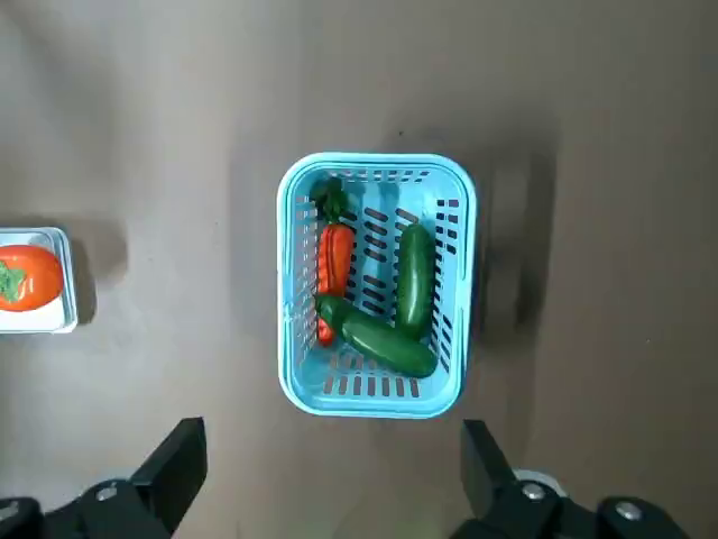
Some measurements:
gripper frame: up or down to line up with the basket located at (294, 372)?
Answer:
down
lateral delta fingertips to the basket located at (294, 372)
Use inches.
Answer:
left 2.5
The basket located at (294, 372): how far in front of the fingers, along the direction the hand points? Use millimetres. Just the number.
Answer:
309
